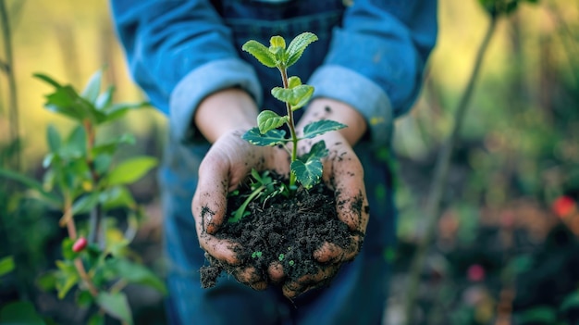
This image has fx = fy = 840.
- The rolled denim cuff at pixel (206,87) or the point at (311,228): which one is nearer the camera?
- The point at (311,228)
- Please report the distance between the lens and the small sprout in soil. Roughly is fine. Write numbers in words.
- Seventy-two centimetres
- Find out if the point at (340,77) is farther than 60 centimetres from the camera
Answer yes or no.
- Yes
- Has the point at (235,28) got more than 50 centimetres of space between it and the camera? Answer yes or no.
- Yes
